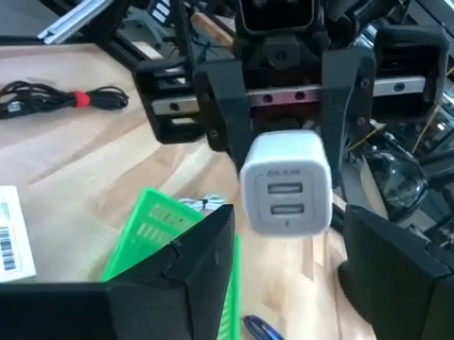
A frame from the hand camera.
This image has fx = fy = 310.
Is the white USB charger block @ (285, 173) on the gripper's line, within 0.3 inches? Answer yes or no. no
